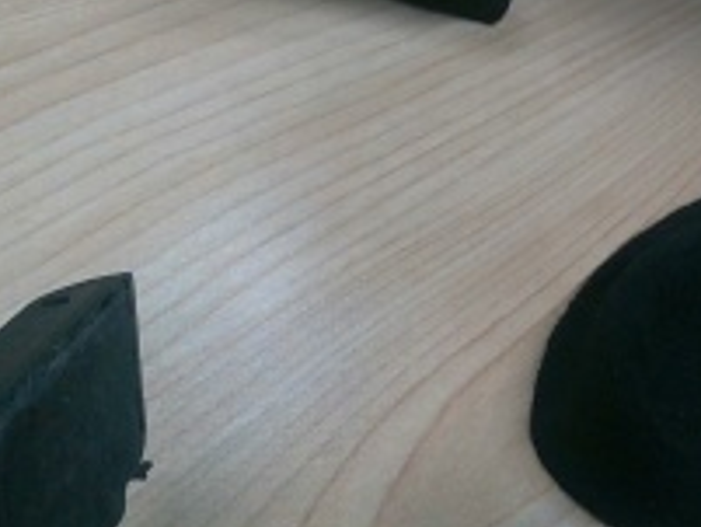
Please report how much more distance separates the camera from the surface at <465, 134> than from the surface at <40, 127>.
2.7cm

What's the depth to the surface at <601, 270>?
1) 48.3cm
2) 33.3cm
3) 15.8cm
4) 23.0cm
3)

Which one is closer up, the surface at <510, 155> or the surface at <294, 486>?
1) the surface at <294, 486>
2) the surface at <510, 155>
1)

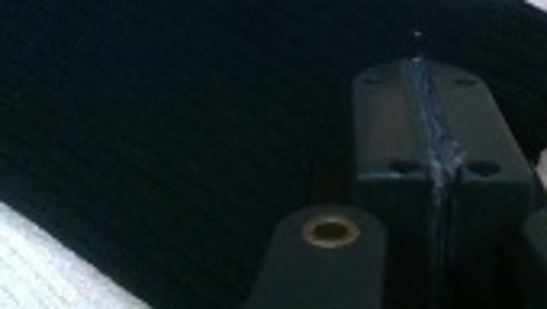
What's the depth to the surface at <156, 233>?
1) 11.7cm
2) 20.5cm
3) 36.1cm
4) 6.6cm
1)

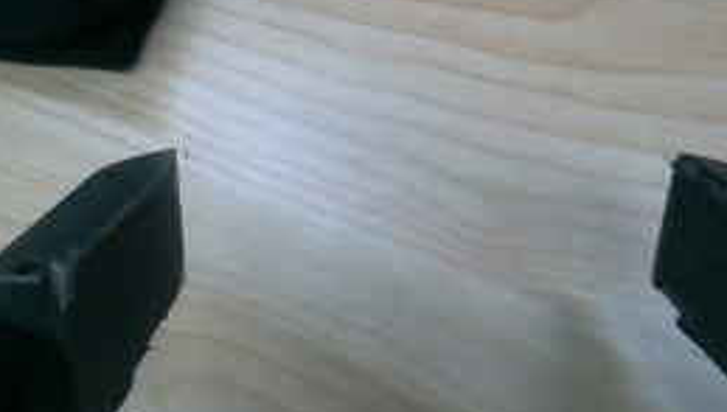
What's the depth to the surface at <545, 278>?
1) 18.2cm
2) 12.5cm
2)

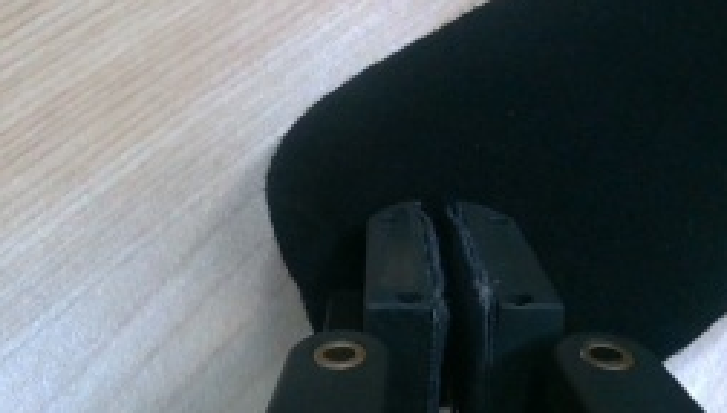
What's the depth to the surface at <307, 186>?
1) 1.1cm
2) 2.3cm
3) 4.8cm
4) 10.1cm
4)

